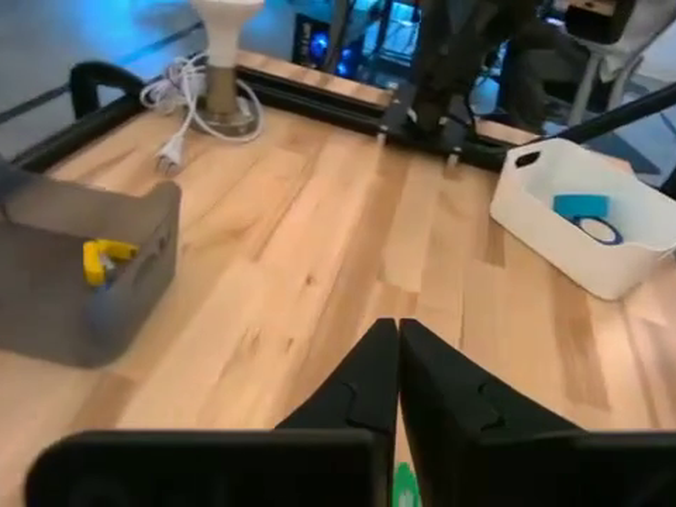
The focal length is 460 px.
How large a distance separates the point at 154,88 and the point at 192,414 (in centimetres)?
45.6

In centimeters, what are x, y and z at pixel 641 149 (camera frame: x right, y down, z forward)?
(190.3, -65.0, 276.7)

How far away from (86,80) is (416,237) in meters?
0.47

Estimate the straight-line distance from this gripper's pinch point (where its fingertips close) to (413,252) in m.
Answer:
0.38

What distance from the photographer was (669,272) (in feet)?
1.76

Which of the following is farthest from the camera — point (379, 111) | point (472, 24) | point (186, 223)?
point (379, 111)

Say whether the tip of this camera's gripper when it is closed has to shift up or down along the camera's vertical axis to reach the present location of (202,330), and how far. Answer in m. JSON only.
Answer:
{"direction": "down", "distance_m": 0.041}

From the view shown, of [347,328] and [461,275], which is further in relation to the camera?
[461,275]

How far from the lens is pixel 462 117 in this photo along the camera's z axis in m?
0.67

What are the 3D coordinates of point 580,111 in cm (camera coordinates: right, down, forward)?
(107.2, -62.5, 196.3)

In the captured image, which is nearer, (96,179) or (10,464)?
(10,464)

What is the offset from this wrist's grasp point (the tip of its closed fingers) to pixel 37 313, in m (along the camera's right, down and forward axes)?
(-0.201, 0.017, 0.179)

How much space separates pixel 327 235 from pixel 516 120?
6.453ft

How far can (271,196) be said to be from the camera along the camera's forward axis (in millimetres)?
518

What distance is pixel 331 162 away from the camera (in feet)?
1.96

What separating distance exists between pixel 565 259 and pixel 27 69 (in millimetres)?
2942

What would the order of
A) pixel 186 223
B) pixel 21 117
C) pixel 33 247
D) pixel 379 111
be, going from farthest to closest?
pixel 21 117, pixel 379 111, pixel 186 223, pixel 33 247

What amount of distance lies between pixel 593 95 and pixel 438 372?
96.31 inches

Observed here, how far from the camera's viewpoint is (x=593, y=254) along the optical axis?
0.46 meters

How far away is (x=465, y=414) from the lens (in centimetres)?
6.2

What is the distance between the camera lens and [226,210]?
1.590 ft

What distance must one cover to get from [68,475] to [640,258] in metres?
0.51

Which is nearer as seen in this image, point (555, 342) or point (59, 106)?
point (555, 342)

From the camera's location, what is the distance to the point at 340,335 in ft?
1.26

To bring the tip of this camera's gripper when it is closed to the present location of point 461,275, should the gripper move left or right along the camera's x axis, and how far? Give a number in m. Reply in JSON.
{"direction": "right", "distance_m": 0.114}

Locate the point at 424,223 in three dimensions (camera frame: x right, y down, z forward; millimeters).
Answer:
(101, -35, 531)

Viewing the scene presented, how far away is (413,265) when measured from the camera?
0.47 metres
